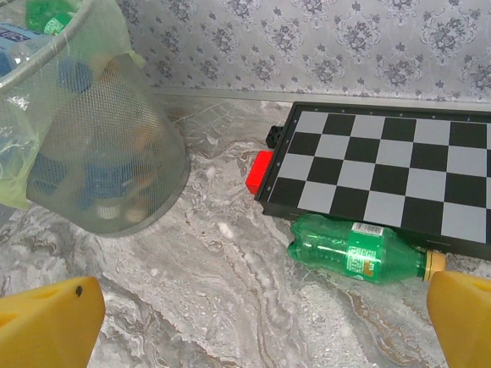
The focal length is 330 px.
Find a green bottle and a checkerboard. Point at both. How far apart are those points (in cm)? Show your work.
Green bottle: pixel (363, 251), depth ≈ 33.4 cm
Checkerboard: pixel (440, 173), depth ≈ 38.0 cm
Gap in the image plane ≈ 13.0 cm
Depth gap = 38.0 − 33.4 = 4.6 cm
Distance = √(gap in the image plane² + depth gap²) = √(13.0² + 4.6²) = 13.8 cm
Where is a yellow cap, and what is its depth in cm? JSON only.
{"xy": [434, 258], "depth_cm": 32.5}
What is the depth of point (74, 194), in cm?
39.8
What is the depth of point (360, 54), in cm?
50.1
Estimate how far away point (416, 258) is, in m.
0.33
